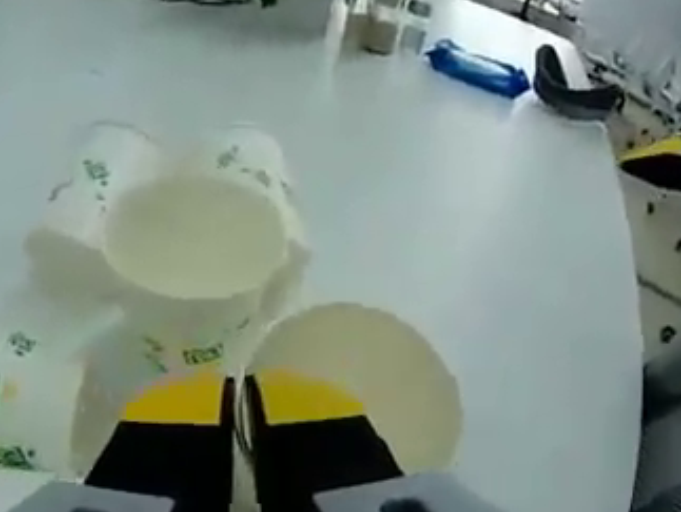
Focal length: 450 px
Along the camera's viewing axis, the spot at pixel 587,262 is fourteen inches out.
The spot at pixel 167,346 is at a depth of seven inches.
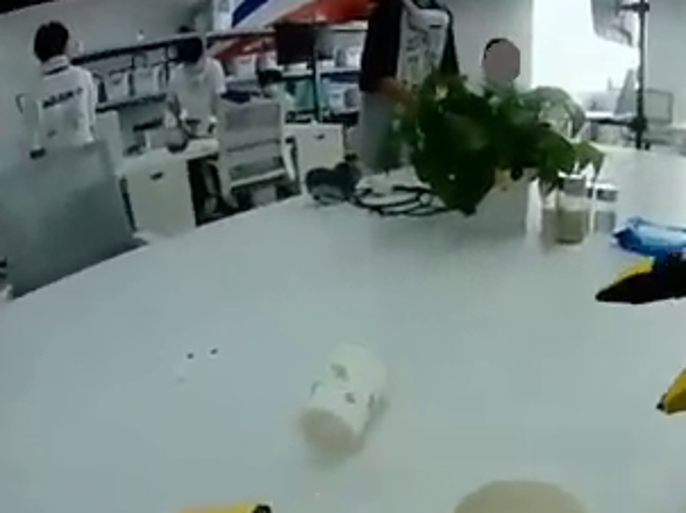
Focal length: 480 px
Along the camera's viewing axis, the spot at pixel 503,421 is sixteen inches out.
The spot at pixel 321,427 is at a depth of sixteen inches.
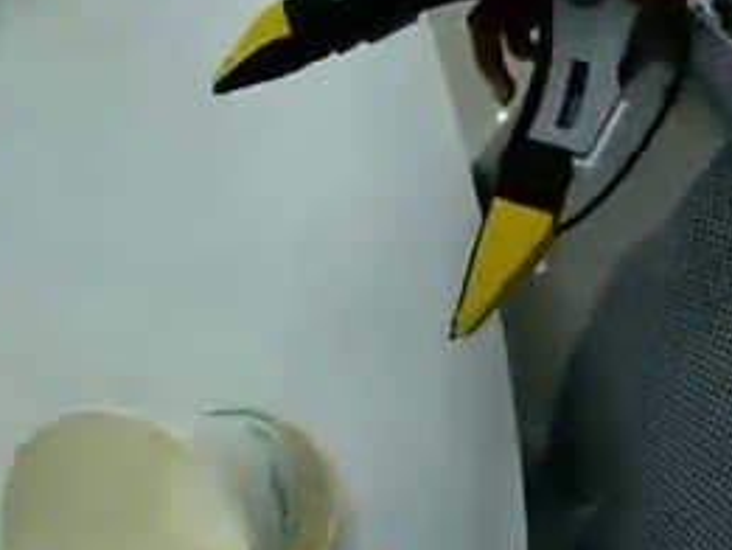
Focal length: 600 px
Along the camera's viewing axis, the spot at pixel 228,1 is twenty inches out.
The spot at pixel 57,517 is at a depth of four inches.
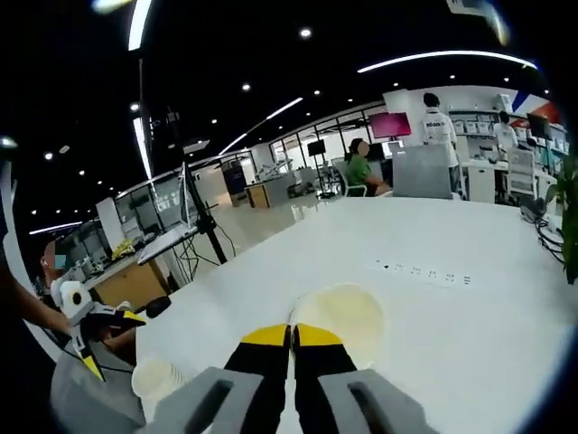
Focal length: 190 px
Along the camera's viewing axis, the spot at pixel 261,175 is two hundred twelve inches out.
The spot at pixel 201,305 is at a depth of eighteen inches.
